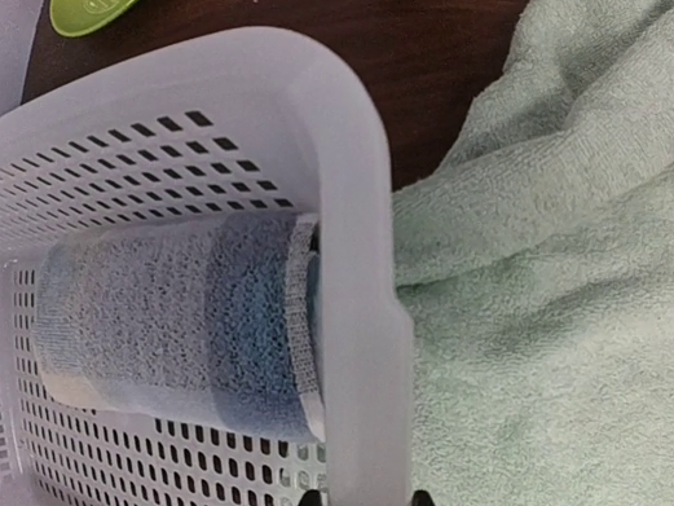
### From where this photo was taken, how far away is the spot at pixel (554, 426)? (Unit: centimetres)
15.7

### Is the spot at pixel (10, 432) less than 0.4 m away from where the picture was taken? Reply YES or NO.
YES.

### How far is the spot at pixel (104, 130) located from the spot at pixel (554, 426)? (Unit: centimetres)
20.1

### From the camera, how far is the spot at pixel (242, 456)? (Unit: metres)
0.190

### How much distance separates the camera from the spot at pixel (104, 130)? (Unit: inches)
4.7

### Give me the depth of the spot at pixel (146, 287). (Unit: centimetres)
15.5

